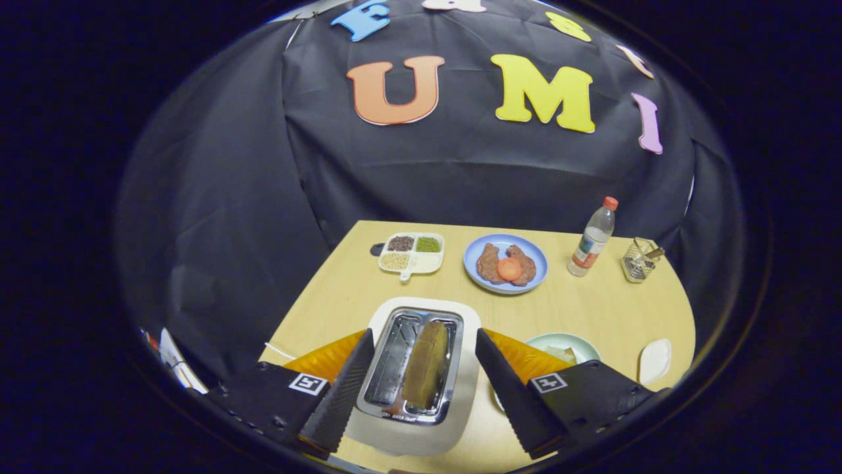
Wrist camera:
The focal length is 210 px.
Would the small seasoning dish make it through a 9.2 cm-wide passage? nope
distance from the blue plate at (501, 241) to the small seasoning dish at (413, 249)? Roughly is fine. 24 cm
